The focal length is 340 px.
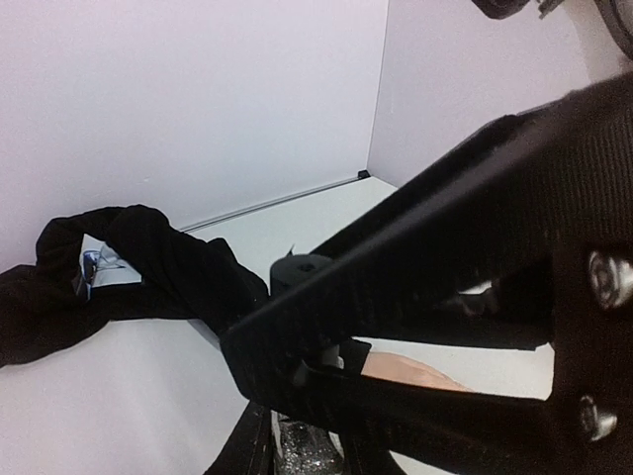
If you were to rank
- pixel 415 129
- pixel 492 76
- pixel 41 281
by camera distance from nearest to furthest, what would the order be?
1. pixel 41 281
2. pixel 492 76
3. pixel 415 129

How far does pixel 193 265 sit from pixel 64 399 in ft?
0.688

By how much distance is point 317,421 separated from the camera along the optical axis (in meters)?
0.056

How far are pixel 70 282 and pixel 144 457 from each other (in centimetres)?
22.5

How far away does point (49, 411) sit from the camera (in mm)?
236

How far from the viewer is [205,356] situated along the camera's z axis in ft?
1.089

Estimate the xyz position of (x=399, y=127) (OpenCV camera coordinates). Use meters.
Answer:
(0.212, -0.241, 0.739)

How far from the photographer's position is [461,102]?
60.1 cm

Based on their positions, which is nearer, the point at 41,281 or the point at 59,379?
the point at 59,379

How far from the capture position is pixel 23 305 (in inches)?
11.61

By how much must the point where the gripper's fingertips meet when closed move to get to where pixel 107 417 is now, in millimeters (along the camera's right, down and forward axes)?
(-193, 126, 156)

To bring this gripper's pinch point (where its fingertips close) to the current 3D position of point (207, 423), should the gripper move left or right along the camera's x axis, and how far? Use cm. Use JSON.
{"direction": "left", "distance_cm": 9.3}

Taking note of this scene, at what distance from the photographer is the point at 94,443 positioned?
8.74 inches

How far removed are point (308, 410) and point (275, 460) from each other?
0.018m

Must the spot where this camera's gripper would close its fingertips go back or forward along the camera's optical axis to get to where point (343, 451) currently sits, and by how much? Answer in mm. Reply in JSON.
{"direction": "back", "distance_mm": 32}

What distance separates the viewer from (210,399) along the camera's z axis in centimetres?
28.7

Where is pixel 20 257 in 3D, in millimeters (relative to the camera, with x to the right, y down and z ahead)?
(-450, 42, 392)

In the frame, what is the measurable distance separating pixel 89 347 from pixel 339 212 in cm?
47.6

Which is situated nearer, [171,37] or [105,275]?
[105,275]

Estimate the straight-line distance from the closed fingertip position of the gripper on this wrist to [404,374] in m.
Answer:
0.231

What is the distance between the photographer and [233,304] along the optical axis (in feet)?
1.080

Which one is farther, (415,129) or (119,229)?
(415,129)

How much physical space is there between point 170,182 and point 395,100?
0.523 meters

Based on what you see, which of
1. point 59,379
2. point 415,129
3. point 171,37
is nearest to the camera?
point 59,379

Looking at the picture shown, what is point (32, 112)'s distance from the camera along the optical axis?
0.329m

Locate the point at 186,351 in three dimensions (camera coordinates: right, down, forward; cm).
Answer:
(-13.1, 13.1, 33.3)

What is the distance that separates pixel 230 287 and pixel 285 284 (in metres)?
0.288
